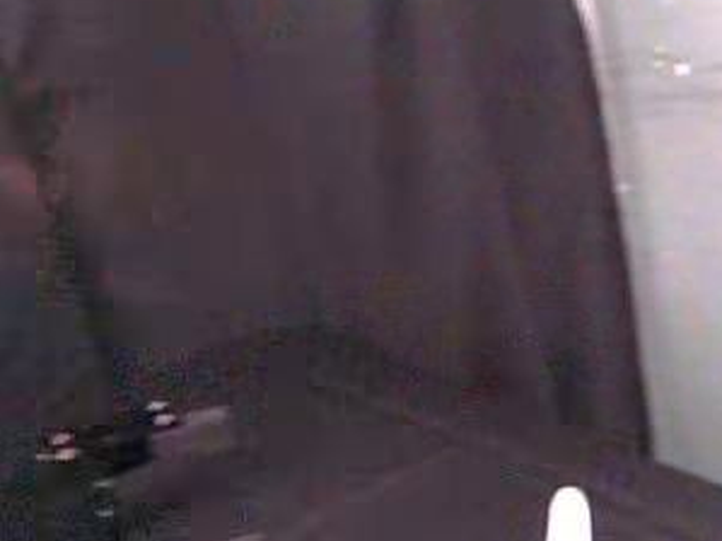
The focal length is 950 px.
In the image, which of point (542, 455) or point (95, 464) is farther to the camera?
point (542, 455)

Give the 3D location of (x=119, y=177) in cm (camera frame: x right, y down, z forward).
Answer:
(-18.9, -7.5, 78.7)

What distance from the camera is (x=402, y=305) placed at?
905 mm

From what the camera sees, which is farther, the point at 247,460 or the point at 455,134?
the point at 455,134

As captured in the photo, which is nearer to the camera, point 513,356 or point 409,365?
point 409,365

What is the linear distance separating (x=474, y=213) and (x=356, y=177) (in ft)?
0.407

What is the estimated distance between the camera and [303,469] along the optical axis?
0.624 metres

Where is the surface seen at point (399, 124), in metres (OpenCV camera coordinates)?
(0.036, -0.132, 0.859)

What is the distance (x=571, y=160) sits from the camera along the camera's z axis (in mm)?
861

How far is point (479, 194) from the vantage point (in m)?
0.894

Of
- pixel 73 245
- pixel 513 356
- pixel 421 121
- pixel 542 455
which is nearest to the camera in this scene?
pixel 542 455

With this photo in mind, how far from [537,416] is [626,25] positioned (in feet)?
1.270

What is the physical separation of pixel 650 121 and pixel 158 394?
1.574 feet

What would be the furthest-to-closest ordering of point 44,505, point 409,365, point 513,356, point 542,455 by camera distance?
point 513,356
point 409,365
point 542,455
point 44,505

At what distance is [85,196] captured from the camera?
0.781 metres

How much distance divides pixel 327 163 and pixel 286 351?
0.169 m

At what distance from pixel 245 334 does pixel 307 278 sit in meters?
0.073

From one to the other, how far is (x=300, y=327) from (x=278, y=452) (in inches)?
7.98

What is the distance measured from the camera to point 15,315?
0.783 metres

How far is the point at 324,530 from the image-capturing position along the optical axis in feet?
1.830

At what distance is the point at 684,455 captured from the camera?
0.957 meters

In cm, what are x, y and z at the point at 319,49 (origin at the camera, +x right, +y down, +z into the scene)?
(-3.3, -18.8, 81.3)

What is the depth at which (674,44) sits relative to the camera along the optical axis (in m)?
0.777
